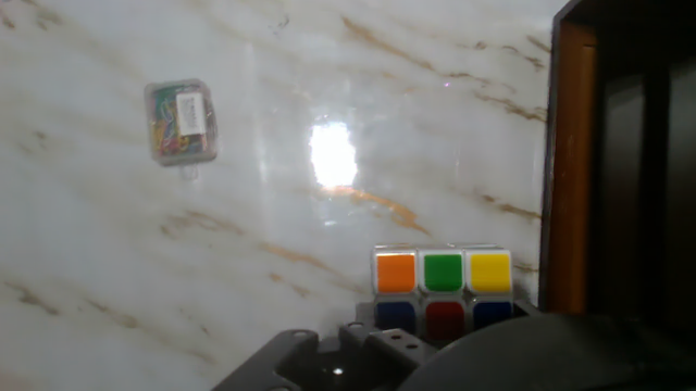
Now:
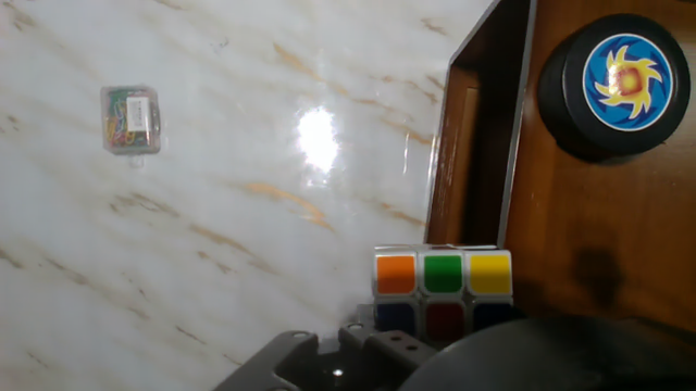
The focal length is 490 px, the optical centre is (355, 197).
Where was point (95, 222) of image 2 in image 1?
[145, 248]
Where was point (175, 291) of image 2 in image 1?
[247, 324]
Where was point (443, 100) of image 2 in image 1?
[551, 64]
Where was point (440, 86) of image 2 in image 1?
[545, 48]
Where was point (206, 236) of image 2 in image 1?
[278, 254]
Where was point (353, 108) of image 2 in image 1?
[441, 85]
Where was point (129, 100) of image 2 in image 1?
[180, 98]
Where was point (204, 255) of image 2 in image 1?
[278, 278]
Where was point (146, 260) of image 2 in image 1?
[209, 289]
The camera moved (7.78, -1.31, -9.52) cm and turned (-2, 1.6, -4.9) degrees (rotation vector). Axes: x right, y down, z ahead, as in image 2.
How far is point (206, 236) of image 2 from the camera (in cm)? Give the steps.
In image 1: (278, 254)
Lens distortion: small
With the camera's turn undone = (278, 254) rotated by (2, -1.6, 4.9) degrees = (260, 230)
Disparity in x = 260 − 206 = 54 px
Pixels from centre = 260 − 355 = -95 px
Depth = (focal length × move right − pixels from centre × move ahead) / disparity = (490 × 7.78 − (-95) × (-9.52)) / 54 = (3812.2 − 904.4) / 54 = 2907.8 / 54 = 53.8 cm
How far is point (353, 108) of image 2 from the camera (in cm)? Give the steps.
In image 1: (441, 85)
Lens distortion: small
With the camera's turn undone = (441, 85) rotated by (2, -1.6, 4.9) degrees = (438, 75)
Disparity in x = 438 − 353 = 85 px
Pixels from centre = 438 − 355 = 83 px
Depth = (focal length × move right − pixels from centre × move ahead) / disparity = (490 × 7.78 − 83 × (-9.52)) / 85 = (3812.2 − (-790.16)) / 85 = 4602.36 / 85 = 54.1 cm
